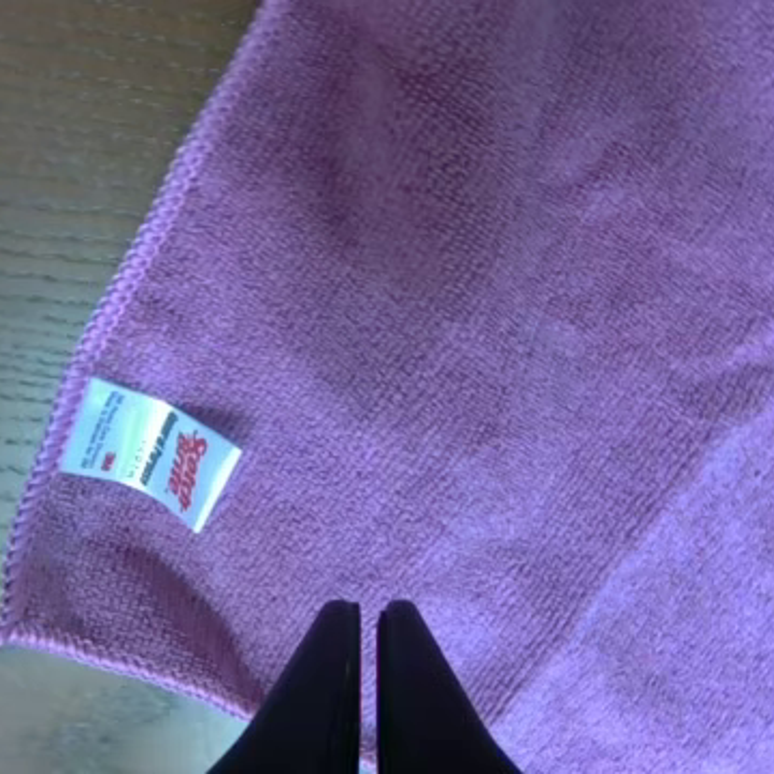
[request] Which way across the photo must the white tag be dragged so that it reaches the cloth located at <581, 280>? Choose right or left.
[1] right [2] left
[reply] [1]
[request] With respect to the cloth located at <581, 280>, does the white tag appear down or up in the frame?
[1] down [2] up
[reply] [1]
